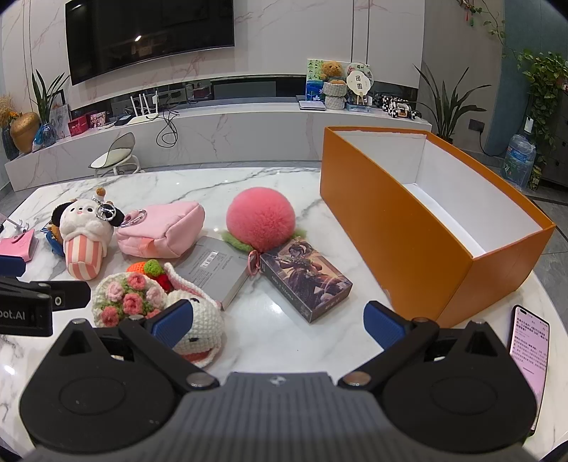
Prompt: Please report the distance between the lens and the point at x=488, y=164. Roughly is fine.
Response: 1.73 metres.

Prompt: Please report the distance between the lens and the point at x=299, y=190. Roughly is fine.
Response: 0.46 metres.

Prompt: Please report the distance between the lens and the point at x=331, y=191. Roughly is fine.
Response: 0.39 metres.

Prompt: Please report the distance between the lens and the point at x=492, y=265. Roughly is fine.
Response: 0.17 metres.

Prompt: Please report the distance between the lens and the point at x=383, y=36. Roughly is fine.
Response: 1.22 metres.

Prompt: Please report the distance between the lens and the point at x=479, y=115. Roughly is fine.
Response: 1.49 metres.

